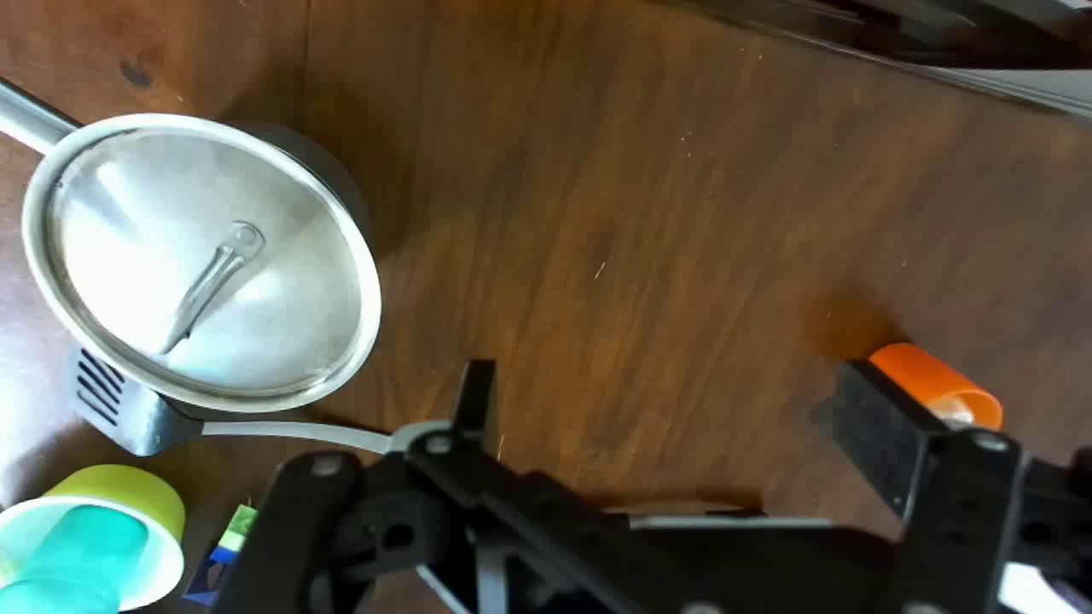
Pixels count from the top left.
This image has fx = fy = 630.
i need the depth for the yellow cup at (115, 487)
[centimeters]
Roughly 50 centimeters from the viewpoint.
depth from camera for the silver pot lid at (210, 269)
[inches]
13 inches, roughly.
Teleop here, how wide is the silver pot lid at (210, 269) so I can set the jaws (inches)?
7 inches wide.
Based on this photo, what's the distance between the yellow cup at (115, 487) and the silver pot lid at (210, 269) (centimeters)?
Straight line: 29 centimeters.
